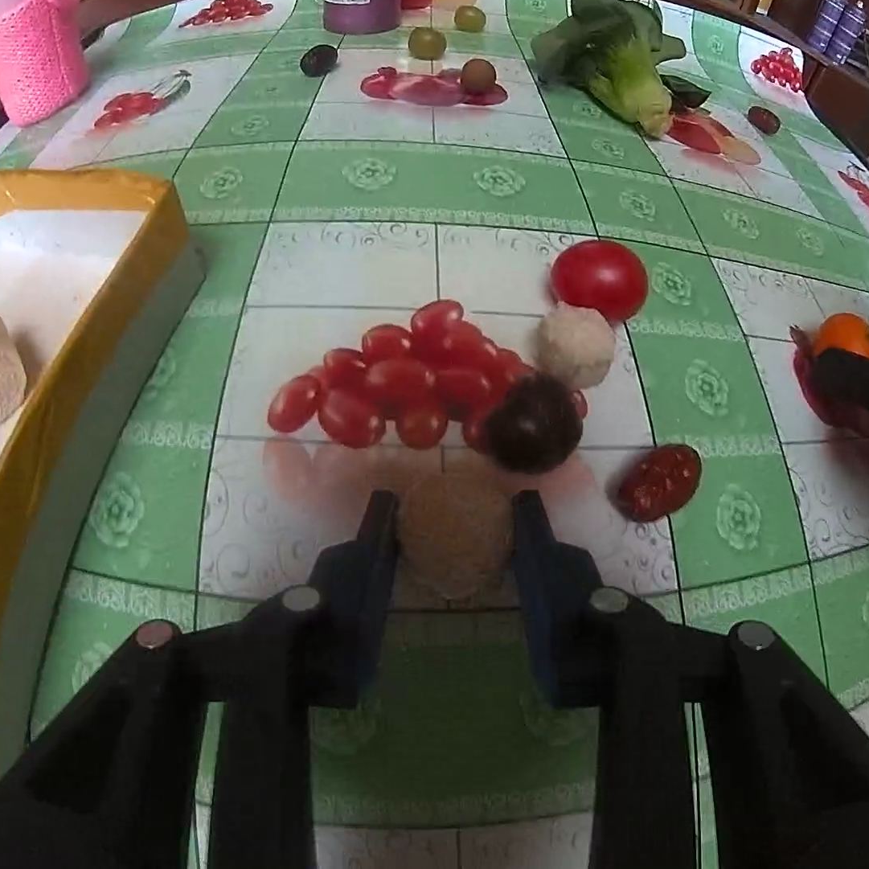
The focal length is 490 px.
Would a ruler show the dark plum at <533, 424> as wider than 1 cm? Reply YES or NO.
YES.
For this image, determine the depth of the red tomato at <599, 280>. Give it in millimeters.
Approximately 151 mm.
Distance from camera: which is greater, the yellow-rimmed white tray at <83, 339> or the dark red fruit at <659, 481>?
The dark red fruit.
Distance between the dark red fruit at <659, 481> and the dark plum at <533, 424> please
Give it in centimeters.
Approximately 4.0 cm.
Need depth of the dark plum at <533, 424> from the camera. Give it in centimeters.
Approximately 12.7 cm.
